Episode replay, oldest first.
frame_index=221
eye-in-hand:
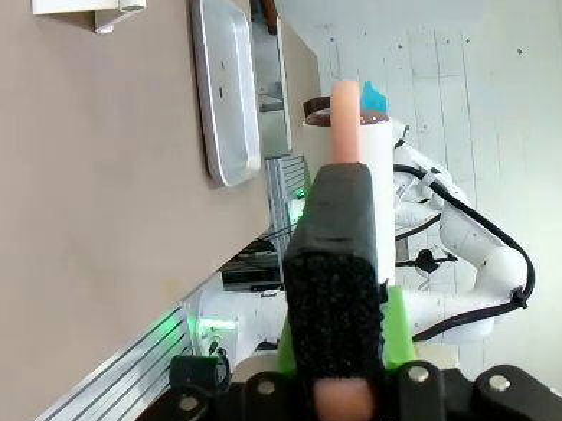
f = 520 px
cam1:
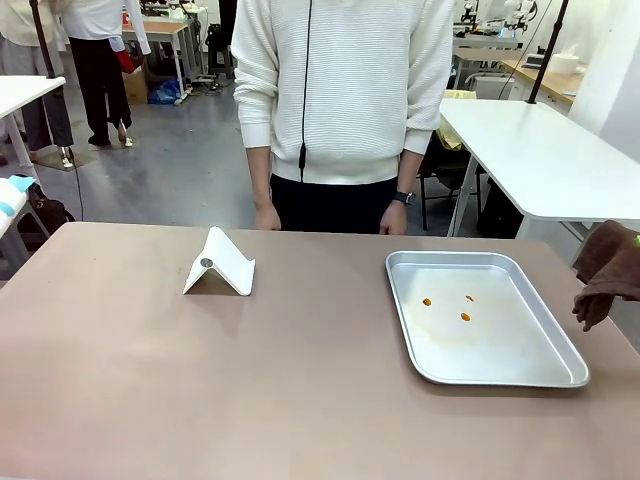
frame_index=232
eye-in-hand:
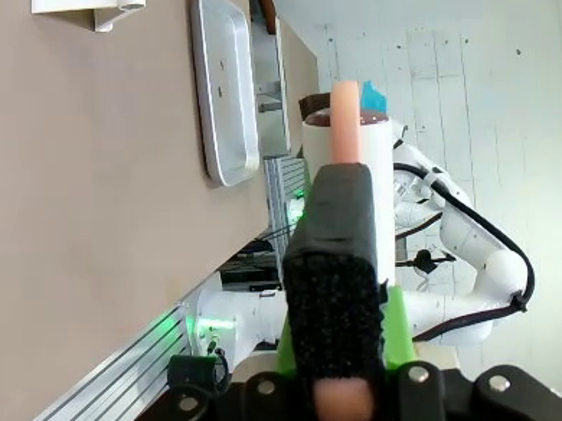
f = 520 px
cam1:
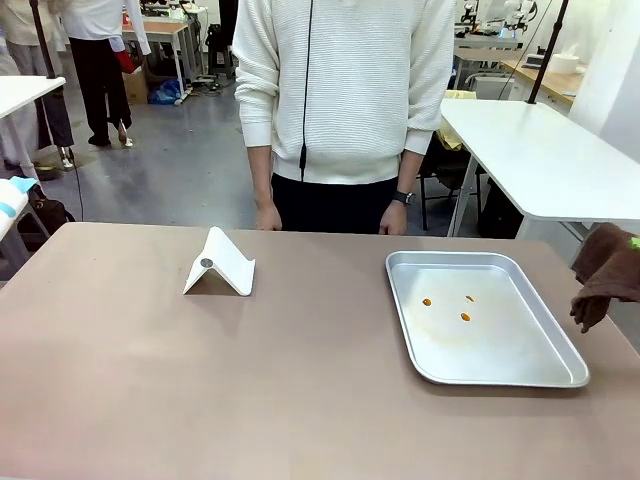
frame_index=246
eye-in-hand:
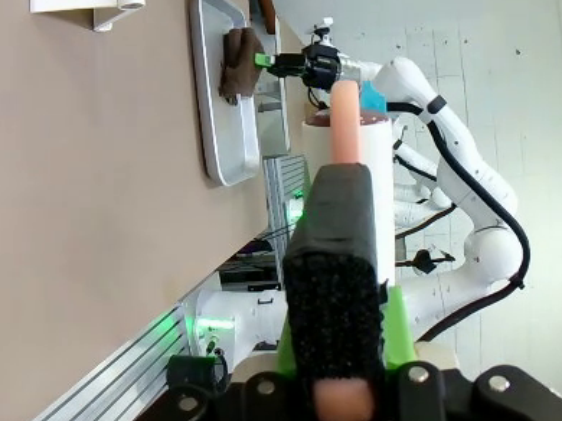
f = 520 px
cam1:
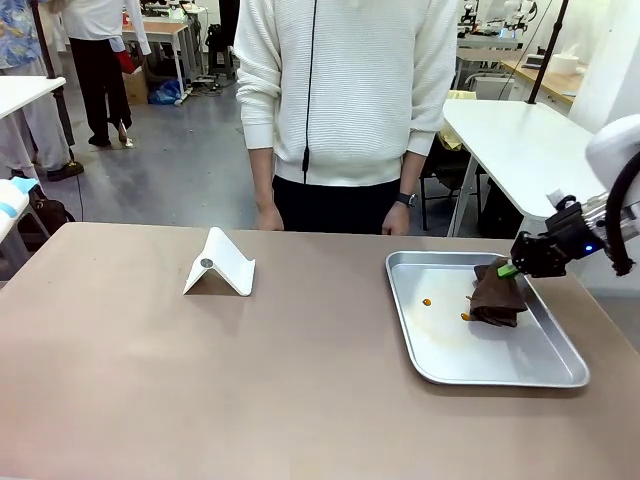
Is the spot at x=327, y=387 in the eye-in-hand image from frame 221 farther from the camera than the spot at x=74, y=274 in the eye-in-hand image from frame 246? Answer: No.
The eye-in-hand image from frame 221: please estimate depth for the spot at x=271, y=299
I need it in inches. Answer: Approx. 44.6 in.
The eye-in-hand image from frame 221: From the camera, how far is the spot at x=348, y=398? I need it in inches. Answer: Approx. 4.3 in.
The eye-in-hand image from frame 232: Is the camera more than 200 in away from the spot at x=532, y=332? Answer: No.
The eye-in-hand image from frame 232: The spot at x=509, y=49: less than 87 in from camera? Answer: No.
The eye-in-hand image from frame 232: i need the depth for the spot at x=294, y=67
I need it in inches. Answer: Approx. 104.7 in.
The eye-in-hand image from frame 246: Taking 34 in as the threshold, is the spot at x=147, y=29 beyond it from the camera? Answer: No.
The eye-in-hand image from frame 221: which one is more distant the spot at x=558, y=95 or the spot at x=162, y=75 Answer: The spot at x=558, y=95.
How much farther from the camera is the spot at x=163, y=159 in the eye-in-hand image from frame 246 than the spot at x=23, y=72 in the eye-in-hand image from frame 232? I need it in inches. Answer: 11.7 in.
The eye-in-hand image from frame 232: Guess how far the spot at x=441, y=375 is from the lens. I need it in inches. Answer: Approx. 4.2 in.
